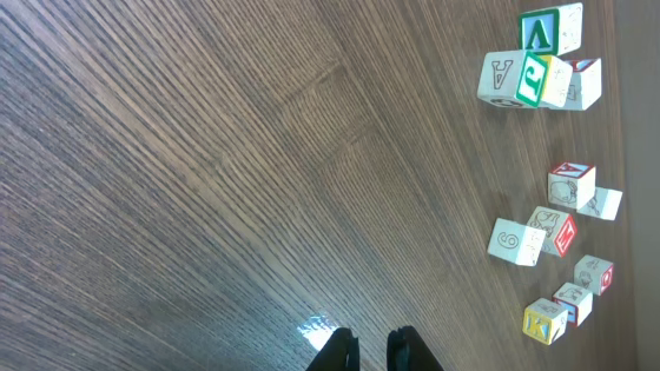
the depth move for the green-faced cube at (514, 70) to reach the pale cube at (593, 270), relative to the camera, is farther
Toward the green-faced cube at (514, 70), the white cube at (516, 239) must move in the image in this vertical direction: up.
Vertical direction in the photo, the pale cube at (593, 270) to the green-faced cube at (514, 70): up.
